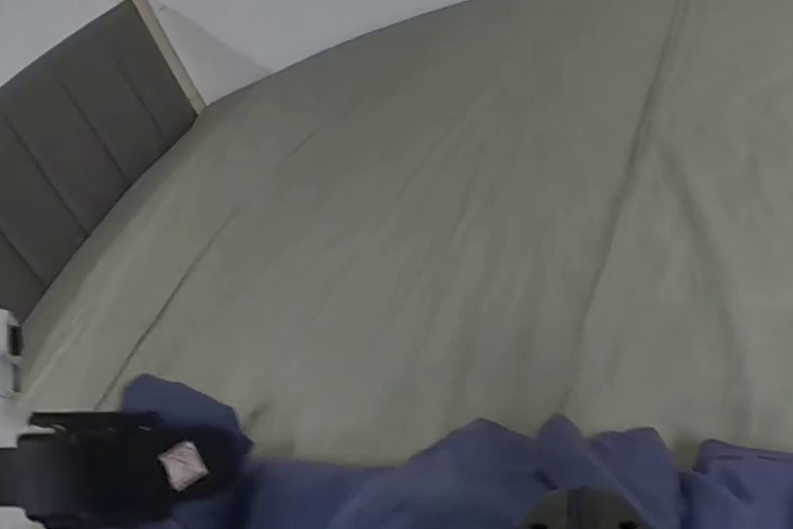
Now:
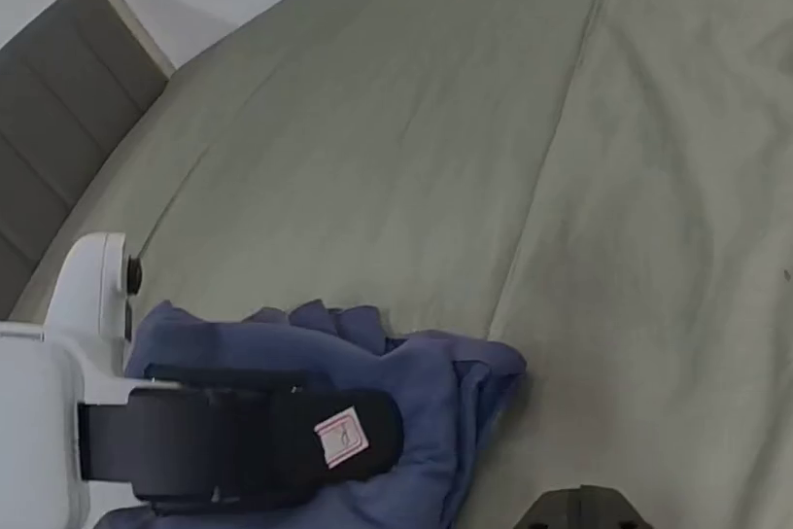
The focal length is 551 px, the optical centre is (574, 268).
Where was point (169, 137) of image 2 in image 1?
[199, 181]
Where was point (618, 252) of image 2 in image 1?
[662, 399]
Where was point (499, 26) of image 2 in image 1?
[546, 131]
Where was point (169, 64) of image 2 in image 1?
[200, 99]
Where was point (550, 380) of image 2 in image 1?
hidden
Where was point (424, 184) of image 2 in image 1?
[470, 297]
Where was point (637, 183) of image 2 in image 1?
[682, 329]
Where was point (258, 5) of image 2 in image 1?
[296, 53]
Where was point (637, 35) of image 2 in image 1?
[685, 163]
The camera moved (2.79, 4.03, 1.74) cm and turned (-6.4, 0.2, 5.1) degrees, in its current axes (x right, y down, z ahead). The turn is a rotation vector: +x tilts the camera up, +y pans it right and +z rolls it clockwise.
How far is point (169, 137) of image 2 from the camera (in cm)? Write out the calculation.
Match in image 1: (199, 181)
Lens distortion: too large to triangulate
Estimated depth ≈ 70.1 cm
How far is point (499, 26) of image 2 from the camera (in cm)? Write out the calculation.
Match in image 1: (546, 131)
Lens distortion: too large to triangulate
Estimated depth ≈ 48.1 cm
